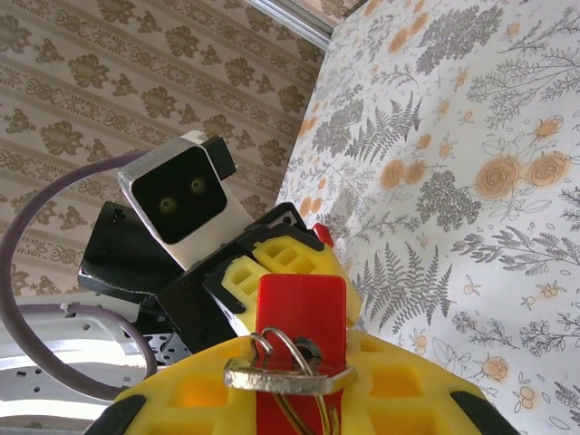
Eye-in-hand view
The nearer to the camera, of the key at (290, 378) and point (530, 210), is the key at (290, 378).
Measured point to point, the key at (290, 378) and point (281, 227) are 13.6 cm apart.
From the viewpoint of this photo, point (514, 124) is 32.0 cm away.
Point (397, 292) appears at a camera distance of 37.8 cm.
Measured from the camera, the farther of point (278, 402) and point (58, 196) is point (58, 196).
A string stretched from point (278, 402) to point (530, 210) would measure 29.0 cm.
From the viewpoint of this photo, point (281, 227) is 19.2 cm away.
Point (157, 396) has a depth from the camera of 6.2 cm.
